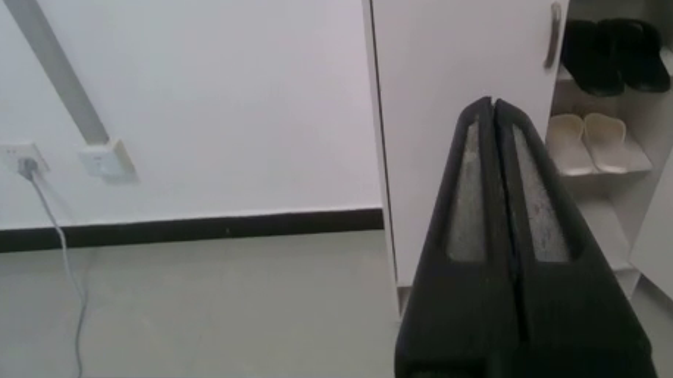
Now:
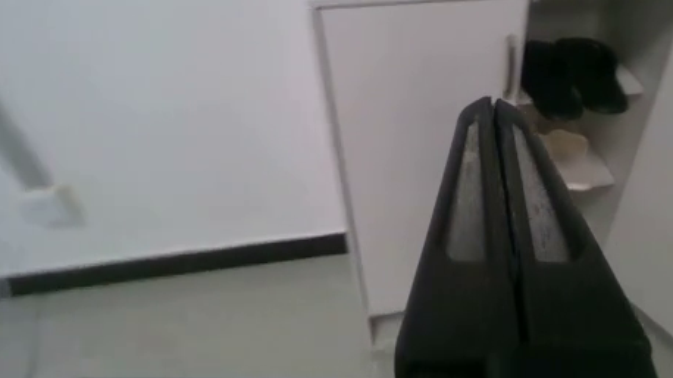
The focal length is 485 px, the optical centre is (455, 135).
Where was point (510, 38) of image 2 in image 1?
[555, 7]
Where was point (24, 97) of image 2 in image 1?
[91, 57]
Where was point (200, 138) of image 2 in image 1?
[247, 105]
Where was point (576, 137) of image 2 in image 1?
[614, 121]
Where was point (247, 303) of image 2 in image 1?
[283, 269]
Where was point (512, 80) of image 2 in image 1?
[554, 50]
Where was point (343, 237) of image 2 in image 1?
[380, 213]
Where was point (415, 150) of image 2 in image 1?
[453, 117]
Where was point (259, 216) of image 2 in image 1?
[298, 186]
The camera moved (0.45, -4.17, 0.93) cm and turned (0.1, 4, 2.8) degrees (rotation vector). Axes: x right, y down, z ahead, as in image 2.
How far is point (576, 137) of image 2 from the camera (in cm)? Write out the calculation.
In image 1: (614, 121)
Lens distortion: small
Without the rotation = (614, 121) rotated by (-0.1, -4, -2.8) degrees = (576, 115)
Disparity in y = 115 - 137 = -22 px
Pixels from centre = 115 - 135 = -20 px
Depth = (focal length × move down - pixels from centre × move ahead) / disparity = (485 × (-4.17) - (-20) × 0.93) / (-22) = (-2022.45 - (-18.6)) / (-22) = -2003.85 / (-22) = 91.1 cm
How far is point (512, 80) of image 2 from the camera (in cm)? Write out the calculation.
In image 1: (554, 50)
Lens distortion: small
Without the rotation = (554, 50) rotated by (-0.1, -4, -2.8) degrees = (515, 48)
Disparity in y = 48 - 80 = -32 px
Pixels from centre = 48 - 135 = -87 px
Depth = (focal length × move down - pixels from centre × move ahead) / disparity = (485 × (-4.17) - (-87) × 0.93) / (-32) = (-2022.45 - (-80.91)) / (-32) = -1941.54 / (-32) = 60.7 cm
